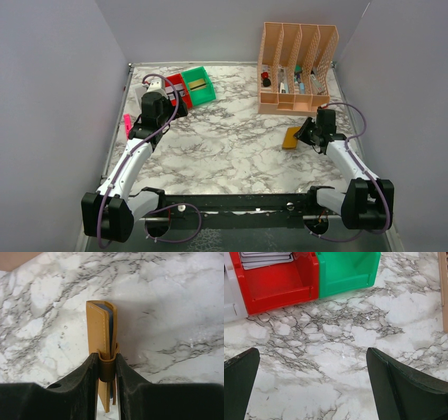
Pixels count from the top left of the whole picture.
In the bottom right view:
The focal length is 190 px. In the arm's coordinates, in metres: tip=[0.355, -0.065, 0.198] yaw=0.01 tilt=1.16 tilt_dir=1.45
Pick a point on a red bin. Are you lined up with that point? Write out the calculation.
Red bin: at (280, 294)
Where the gripper would land if lowered vertically: (286, 366)
Gap right in the image ≈ -0.020 m
Gap up in the image ≈ 0.109 m
Image right, in the arm's axes = (cos(yaw), sin(yaw)) = (cos(0.01), sin(0.01)) = (1.000, 0.010)
Image up, in the arm's axes = (-sin(yaw), cos(yaw)) = (-0.010, 1.000)
Move = gap right × image right + gap up × image up = -0.020 × (1.000, 0.010) + 0.109 × (-0.010, 1.000) = (-0.021, 0.109) m
Target = tip + move = (0.355, -0.065) + (-0.021, 0.109) = (0.334, 0.044) m
Length of the move = √((-0.021)² + 0.109²) = 0.111 m
Lined up (within 0.02 m)? 0.111 ≥ 0.02, so no
